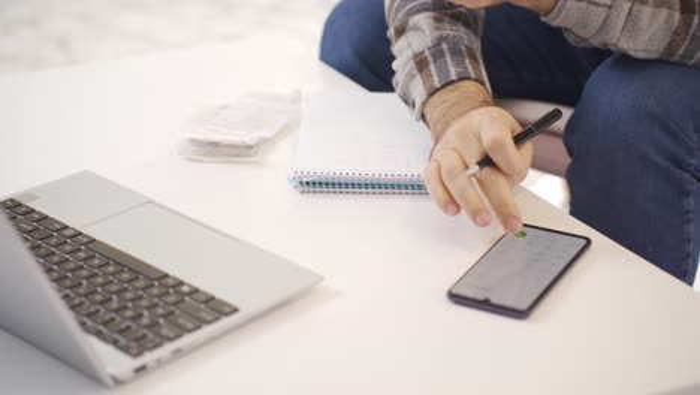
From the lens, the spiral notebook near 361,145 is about 151 cm away.
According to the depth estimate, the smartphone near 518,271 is 127 cm from the camera.
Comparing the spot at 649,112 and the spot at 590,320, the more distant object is the spot at 649,112.
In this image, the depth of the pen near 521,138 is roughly 138 cm.
